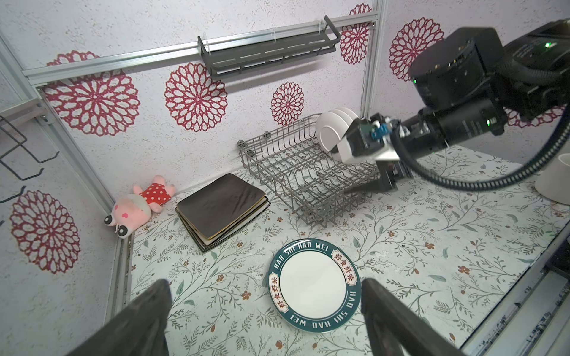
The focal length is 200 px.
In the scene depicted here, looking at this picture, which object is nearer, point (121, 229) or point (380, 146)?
point (380, 146)

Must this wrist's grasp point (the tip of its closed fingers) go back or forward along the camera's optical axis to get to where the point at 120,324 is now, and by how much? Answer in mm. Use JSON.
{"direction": "back", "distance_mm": 37}

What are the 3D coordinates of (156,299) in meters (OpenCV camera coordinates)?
(-0.040, 0.042, 0.072)

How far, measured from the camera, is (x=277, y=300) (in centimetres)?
37.9

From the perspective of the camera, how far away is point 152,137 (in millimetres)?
666

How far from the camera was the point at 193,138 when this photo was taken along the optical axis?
2.398 feet

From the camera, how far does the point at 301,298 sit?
0.39 m

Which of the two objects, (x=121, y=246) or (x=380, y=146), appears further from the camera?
(x=121, y=246)

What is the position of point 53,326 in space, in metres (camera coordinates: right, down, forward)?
(-0.372, 0.245, 0.345)

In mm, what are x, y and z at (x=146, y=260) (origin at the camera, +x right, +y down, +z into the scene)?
(-317, 205, 524)

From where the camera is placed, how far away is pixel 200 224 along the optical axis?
0.52 m

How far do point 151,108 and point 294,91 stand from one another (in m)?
0.54

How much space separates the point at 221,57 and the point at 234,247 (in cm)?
52.3

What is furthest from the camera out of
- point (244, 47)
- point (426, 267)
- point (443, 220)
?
point (244, 47)

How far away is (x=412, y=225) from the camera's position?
488 mm

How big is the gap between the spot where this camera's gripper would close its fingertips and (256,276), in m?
0.39

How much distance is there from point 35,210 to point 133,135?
1.012 ft

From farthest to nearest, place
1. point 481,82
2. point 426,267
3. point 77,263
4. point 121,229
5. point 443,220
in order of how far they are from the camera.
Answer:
1. point 121,229
2. point 443,220
3. point 77,263
4. point 426,267
5. point 481,82

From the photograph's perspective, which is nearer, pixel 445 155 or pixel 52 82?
pixel 52 82

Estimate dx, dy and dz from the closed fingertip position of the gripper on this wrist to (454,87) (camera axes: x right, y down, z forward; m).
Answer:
(0.207, -0.143, 0.126)

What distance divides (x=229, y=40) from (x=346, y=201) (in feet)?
1.91

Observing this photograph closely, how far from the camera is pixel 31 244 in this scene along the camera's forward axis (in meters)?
0.36

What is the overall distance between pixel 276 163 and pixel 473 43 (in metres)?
0.62

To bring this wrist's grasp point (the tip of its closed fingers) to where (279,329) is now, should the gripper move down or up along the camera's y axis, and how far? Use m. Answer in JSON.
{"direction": "down", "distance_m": 0.208}

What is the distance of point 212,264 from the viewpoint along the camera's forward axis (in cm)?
48.7

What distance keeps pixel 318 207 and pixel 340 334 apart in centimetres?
25.8

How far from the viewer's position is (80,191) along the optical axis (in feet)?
1.87
